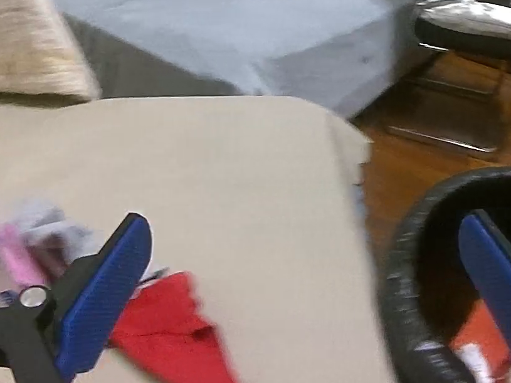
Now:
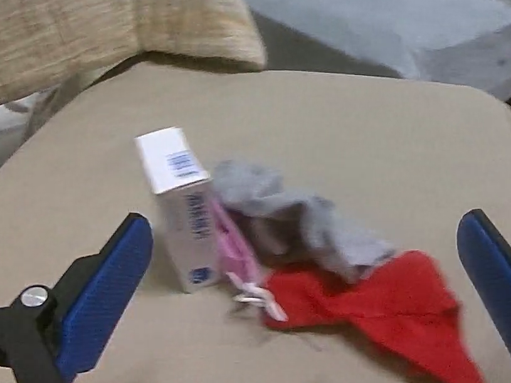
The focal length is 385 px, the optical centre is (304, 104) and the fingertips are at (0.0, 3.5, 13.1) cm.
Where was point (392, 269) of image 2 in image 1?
[151, 291]
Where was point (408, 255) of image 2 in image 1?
[174, 276]
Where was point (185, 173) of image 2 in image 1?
out of view
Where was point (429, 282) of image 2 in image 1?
[182, 304]
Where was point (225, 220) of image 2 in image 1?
[21, 249]
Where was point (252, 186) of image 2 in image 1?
[31, 219]
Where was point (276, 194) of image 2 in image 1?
[47, 225]
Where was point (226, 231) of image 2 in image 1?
[20, 259]
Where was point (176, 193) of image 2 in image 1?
out of view
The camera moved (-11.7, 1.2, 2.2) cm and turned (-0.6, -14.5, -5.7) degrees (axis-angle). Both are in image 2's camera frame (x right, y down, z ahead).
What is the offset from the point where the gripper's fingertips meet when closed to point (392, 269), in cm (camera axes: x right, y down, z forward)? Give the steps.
Same point in image 1: (151, 291)
Lens distortion: too large to triangulate
Depth by eye ≈ 23.3 cm
Right of the camera ≈ 5.8 cm
Down from the camera ≈ 10.9 cm
From the fingertips = (right, down, depth) - fingertips = (5.8, 10.9, 23.3) - (0.0, 3.5, 13.1) = (5.8, 7.4, 10.2) cm
If I closed now, would that point be between the fingertips? no
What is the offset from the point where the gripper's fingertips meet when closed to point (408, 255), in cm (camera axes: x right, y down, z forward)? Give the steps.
Same point in image 1: (174, 276)
Lens distortion: too large to triangulate
Depth by eye ≈ 24.1 cm
Right of the camera ≈ 7.1 cm
Down from the camera ≈ 10.3 cm
From the fingertips = (right, down, depth) - fingertips = (7.1, 10.3, 24.1) - (0.0, 3.5, 13.1) = (7.1, 6.8, 11.0) cm
If I closed now, would that point be between the fingertips? no
